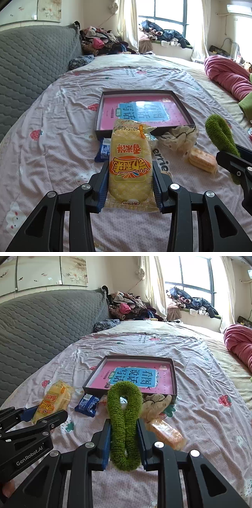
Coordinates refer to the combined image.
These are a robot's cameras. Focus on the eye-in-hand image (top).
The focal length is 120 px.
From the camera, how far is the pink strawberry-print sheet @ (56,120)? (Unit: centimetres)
Approx. 40.6 centimetres
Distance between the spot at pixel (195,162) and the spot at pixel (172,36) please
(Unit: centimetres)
Approx. 315.9 centimetres
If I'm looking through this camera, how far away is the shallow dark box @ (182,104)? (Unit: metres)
Approx. 0.426 metres
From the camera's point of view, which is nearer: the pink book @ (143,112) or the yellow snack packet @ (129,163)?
The yellow snack packet
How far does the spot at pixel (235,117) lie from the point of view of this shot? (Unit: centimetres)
Approx. 42.2 centimetres
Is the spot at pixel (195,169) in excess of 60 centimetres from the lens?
Nope
